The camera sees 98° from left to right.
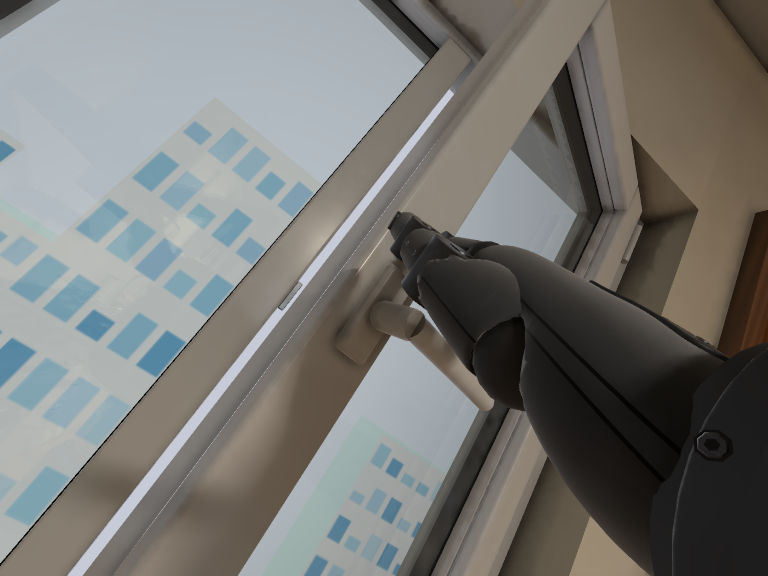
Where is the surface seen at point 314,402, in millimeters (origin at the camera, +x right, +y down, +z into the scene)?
(-45, 75, 217)

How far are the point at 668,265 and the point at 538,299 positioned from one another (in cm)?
62.1

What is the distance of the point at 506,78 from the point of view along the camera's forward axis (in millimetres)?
296

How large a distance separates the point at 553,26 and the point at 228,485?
47.5 cm

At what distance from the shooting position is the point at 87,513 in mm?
312

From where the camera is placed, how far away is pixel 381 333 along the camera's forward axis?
0.23m

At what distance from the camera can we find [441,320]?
0.10m

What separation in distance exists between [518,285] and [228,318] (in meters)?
0.35

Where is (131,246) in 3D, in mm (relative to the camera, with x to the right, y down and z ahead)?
(-9578, -1574, 12635)

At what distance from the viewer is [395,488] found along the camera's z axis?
19901 millimetres

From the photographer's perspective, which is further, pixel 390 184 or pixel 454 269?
pixel 390 184

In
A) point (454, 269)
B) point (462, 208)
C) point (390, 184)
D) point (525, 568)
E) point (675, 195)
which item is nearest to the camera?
point (454, 269)

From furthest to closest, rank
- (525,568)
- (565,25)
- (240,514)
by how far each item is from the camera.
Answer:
1. (525,568)
2. (565,25)
3. (240,514)

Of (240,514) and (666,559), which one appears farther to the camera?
(240,514)

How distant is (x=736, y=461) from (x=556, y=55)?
42.3 centimetres

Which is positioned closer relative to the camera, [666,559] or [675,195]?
[666,559]

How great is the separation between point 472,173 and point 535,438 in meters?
0.36

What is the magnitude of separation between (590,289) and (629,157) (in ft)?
1.94

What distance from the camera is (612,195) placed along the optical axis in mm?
547

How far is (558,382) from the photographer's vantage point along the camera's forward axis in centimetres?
6.4

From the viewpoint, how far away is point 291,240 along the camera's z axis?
40.8 centimetres

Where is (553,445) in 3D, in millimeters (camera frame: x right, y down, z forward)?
(32, 30, 64)

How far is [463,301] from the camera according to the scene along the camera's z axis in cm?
9.5
